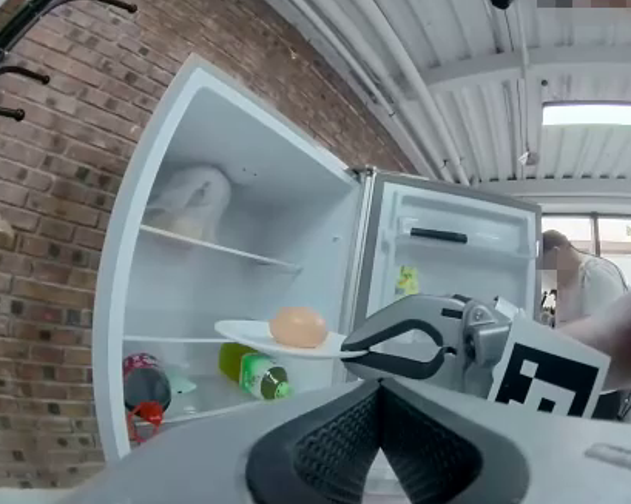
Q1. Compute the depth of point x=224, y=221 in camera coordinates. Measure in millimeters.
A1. From where the picture was taken, point x=224, y=221 is about 816 millimeters away.

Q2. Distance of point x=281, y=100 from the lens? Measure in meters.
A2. Relative to the camera, point x=281, y=100 sits at a depth of 1.178 meters.

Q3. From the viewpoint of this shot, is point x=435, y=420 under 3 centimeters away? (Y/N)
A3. N.

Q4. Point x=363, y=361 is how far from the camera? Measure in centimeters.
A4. Point x=363, y=361 appears at a camera distance of 18.5 centimeters.

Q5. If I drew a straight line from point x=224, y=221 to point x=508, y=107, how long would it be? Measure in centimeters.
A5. The distance of point x=224, y=221 from point x=508, y=107 is about 257.3 centimeters.

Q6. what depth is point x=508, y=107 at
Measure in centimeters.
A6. The camera sees point x=508, y=107 at a depth of 154.3 centimeters.

